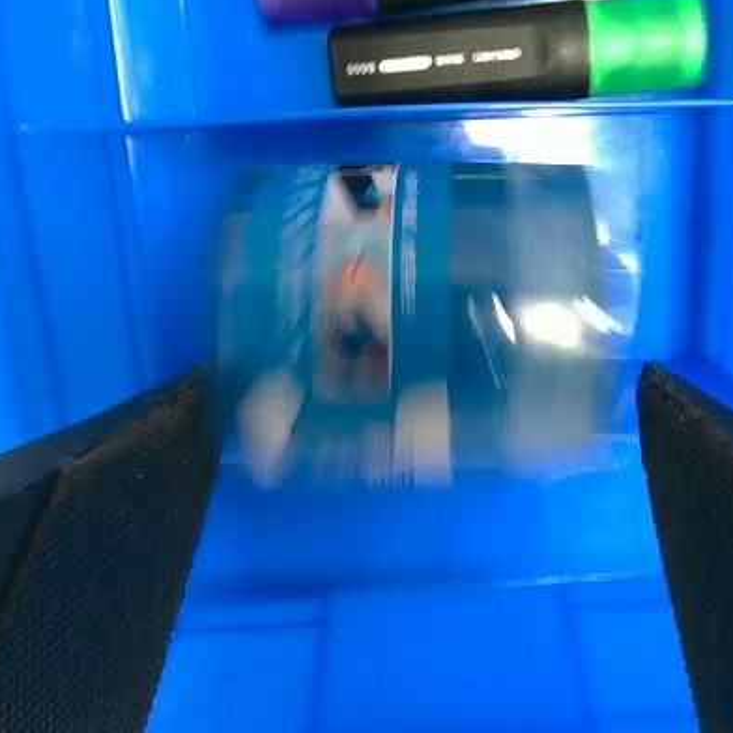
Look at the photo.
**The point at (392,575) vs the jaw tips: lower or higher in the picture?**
lower

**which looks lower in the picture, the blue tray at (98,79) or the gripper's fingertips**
the gripper's fingertips

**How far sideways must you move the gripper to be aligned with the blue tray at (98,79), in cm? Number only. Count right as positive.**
-9.5

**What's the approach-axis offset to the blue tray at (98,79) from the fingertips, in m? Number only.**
0.091

